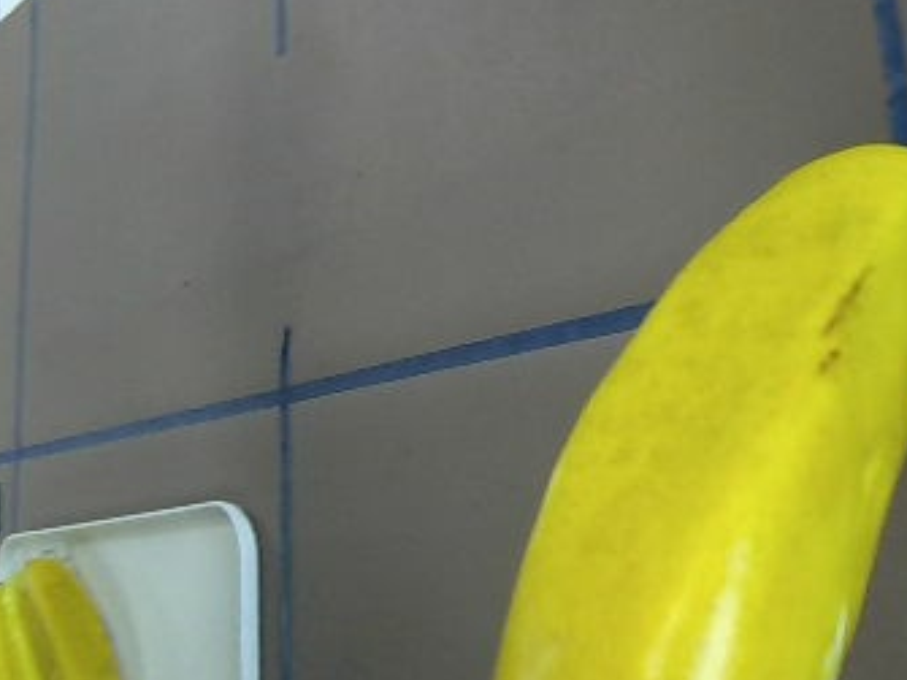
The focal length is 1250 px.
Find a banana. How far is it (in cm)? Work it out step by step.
Location: (699, 559)
Opposite edges: (549, 490), (864, 580)
Span in the image = √((864 - 549)² + (580 - 490)²) = 328 px
Physical span ≈ 3.7 cm
Depth = focal length · physical span / span in the image = 1250 · 3.7 / 328 = 14.1 cm
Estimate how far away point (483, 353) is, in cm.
58.5
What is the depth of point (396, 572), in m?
0.614
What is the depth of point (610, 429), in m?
0.154
